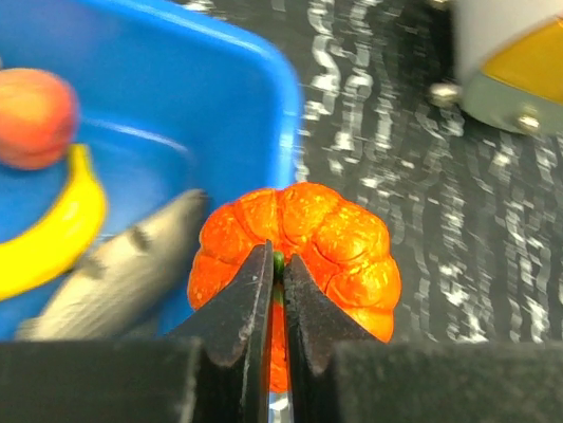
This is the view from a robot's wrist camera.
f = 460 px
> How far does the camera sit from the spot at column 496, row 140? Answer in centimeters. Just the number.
54.6
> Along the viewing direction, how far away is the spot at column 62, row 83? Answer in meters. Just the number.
0.307
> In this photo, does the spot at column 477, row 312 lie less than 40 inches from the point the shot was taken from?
yes
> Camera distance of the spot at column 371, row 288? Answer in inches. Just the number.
5.8
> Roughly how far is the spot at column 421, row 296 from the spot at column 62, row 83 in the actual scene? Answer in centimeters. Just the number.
36.6
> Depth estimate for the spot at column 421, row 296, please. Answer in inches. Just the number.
17.9
